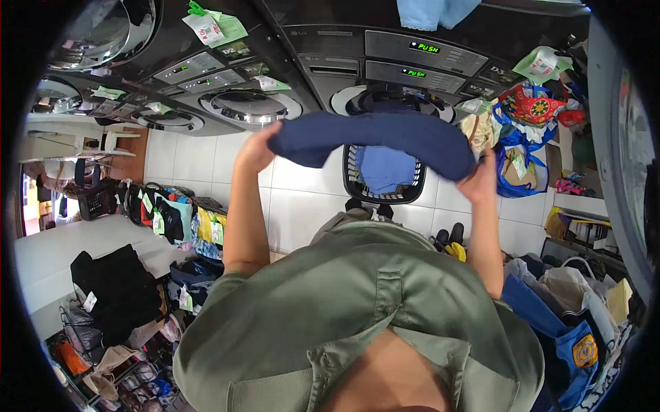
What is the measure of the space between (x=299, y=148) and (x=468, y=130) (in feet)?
3.071

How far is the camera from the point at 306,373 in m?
0.127

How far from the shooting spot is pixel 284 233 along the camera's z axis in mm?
1502

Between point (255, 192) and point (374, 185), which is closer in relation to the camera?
point (255, 192)

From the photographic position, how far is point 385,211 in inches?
48.78

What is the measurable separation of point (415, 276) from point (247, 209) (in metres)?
0.300

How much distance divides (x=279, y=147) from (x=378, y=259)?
10.76 inches

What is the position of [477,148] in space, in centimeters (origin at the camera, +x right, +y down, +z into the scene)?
(74.0, -34.3, 91.3)

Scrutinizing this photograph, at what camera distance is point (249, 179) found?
361mm

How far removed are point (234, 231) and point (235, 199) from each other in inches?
2.31

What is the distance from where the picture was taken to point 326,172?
1.541m

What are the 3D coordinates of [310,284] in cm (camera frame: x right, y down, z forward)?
(-2.9, 7.4, 21.1)

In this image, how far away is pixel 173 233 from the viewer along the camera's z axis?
103.8cm

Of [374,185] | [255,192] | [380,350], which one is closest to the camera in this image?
[380,350]

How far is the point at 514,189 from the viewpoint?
3.171 ft

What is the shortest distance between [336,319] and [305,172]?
1.408 meters

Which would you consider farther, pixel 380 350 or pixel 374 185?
pixel 374 185

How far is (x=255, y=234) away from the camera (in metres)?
0.363

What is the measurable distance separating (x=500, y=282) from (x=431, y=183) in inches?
45.32

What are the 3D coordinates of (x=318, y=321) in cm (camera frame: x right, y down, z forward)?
(-1.9, 10.3, 18.1)

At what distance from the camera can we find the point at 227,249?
34.3 centimetres

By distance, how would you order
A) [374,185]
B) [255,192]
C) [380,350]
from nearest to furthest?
[380,350] < [255,192] < [374,185]
